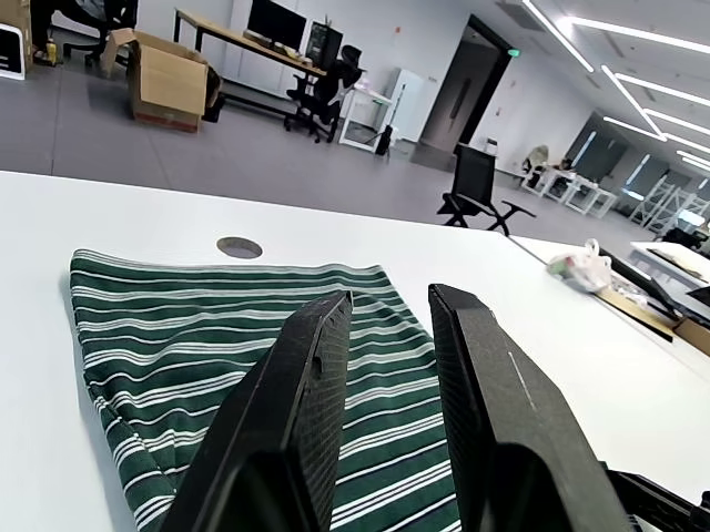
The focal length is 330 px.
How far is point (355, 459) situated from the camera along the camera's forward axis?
0.241 meters

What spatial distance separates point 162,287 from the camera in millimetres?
319

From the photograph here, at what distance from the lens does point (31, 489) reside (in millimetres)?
172

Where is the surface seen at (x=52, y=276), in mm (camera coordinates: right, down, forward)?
(-266, -6, 283)

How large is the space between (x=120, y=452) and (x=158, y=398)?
0.132ft

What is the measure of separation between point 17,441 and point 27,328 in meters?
0.091

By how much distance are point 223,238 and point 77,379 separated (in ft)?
0.805

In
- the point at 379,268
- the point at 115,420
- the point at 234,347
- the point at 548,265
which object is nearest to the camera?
the point at 115,420

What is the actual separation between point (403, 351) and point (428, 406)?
0.230 feet

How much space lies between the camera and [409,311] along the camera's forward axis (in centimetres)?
44.3

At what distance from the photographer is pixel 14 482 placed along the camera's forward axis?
0.171 m

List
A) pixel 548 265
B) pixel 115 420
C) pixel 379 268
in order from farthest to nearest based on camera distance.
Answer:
1. pixel 548 265
2. pixel 379 268
3. pixel 115 420

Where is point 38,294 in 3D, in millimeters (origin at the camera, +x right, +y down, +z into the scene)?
(-259, 8, 264)

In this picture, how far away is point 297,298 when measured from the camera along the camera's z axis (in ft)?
1.249

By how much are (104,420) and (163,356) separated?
58 mm

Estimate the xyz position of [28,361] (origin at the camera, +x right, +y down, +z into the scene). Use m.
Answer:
(-0.225, 0.052, 0.221)

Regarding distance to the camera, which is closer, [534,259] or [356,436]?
[356,436]

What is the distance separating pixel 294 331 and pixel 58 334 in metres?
0.274

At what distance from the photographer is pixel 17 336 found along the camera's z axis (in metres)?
0.232

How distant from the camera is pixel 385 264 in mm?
543

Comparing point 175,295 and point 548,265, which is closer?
point 175,295

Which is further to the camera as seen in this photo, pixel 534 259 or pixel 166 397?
pixel 534 259

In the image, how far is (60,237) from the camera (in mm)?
322
